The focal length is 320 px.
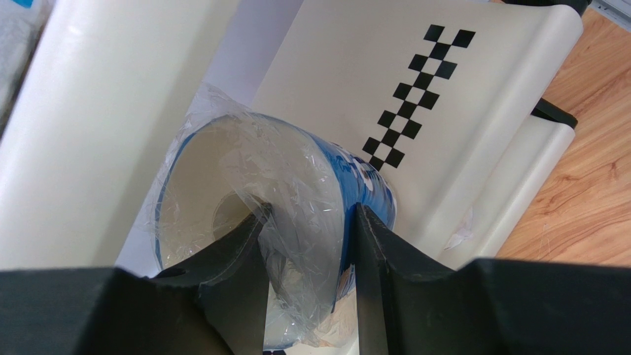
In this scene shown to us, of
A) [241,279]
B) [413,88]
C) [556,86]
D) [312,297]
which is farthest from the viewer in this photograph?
[556,86]

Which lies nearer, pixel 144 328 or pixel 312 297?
pixel 144 328

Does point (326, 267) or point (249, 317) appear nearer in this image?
point (249, 317)

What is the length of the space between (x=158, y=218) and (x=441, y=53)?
0.219m

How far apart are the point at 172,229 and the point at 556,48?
24.5 cm

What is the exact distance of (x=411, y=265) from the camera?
7.8cm

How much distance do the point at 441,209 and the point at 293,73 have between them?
20.6 centimetres

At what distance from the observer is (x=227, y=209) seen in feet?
0.508

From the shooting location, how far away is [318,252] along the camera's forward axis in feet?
0.425

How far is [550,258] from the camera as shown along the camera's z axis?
13.59 inches

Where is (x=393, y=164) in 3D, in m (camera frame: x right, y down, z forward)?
(0.061, -0.009, 0.235)

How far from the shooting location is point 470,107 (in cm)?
20.9

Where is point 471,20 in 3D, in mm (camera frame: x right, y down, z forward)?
(113, -110, 223)

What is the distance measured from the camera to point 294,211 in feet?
0.433

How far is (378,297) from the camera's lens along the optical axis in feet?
0.223

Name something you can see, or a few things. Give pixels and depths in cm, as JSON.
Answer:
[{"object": "cream panel", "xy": [348, 66], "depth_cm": 28.7}]

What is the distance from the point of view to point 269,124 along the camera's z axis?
0.466ft

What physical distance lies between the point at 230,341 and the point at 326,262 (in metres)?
0.061
